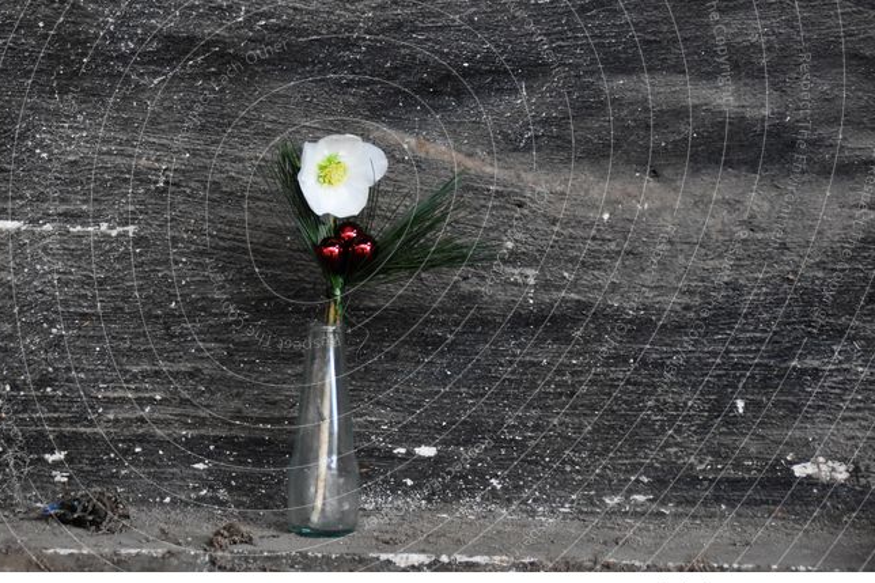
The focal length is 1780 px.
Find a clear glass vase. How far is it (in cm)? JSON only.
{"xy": [322, 442], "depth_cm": 128.0}
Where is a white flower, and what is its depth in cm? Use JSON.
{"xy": [340, 173], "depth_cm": 129.6}
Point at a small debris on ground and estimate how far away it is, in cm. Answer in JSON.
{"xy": [88, 510], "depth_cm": 131.0}
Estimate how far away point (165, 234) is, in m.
1.342
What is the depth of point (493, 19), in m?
1.350
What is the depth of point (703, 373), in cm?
135.9
